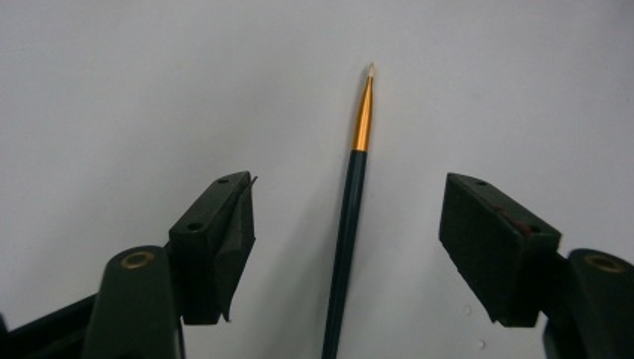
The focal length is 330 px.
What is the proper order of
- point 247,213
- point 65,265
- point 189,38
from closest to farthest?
point 247,213 < point 65,265 < point 189,38

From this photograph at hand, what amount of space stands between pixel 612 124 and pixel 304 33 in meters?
0.163

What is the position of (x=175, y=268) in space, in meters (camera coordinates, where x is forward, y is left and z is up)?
(0.068, 0.030, -0.018)

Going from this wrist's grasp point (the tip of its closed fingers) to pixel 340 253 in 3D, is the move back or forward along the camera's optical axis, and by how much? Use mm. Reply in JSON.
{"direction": "forward", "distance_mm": 23}

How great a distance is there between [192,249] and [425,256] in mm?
109

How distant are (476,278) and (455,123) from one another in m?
0.094

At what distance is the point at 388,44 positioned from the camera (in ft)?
0.528

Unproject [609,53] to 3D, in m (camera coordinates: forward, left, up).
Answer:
(0.172, -0.155, 0.068)

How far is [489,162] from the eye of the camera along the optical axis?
0.155 m

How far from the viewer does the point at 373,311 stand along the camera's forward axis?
138 millimetres

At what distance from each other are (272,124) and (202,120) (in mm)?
32

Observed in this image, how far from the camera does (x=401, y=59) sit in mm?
160

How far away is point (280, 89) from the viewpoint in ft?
0.498

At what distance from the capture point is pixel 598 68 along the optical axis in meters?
0.170

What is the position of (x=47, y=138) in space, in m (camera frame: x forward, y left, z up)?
(0.139, 0.117, 0.018)

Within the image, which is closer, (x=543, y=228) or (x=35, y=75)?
(x=543, y=228)

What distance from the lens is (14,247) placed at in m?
0.131

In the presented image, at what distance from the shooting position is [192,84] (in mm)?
149

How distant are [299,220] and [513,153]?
108mm

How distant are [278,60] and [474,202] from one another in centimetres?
11.1

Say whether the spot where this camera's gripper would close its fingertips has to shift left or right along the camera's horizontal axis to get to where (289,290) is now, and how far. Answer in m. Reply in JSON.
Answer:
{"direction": "left", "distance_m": 0.021}

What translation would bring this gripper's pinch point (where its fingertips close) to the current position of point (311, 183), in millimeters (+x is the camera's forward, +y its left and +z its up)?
(32, 12, 6)

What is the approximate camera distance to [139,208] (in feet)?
0.450

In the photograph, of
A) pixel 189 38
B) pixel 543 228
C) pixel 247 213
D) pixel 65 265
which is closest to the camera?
pixel 543 228

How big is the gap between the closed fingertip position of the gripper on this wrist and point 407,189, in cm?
4.7

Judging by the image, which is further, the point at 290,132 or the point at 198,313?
the point at 290,132

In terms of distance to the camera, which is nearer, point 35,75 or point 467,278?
point 467,278
